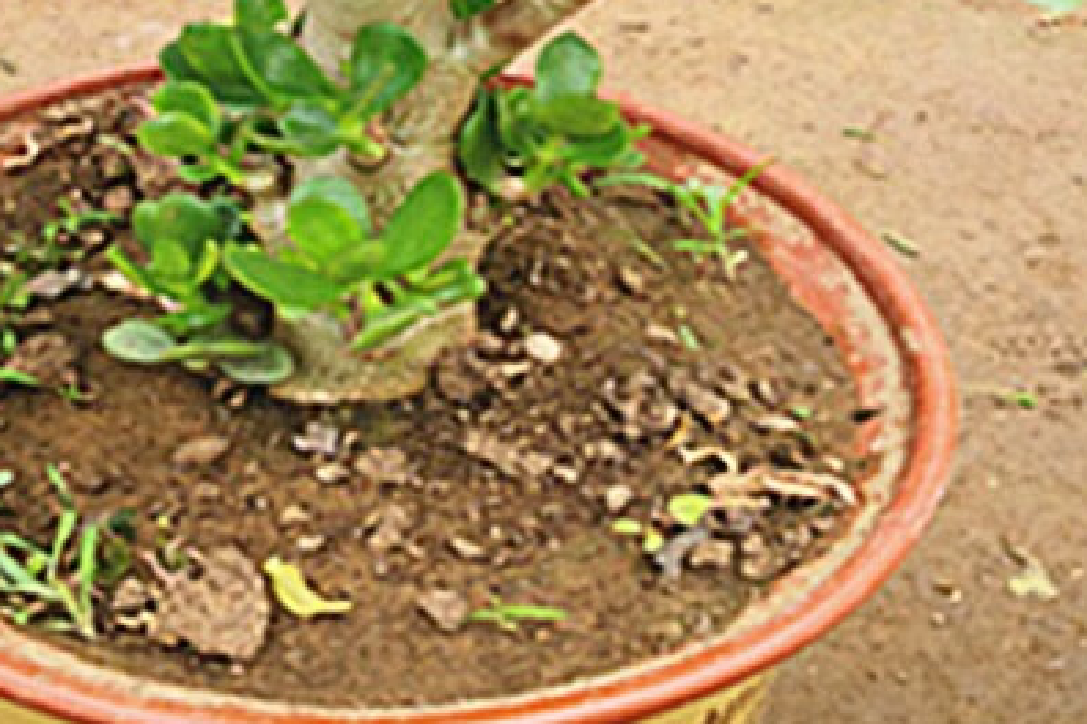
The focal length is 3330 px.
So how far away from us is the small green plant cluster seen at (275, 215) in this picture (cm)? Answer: about 141 centimetres
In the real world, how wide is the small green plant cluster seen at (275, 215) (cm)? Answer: about 13 centimetres
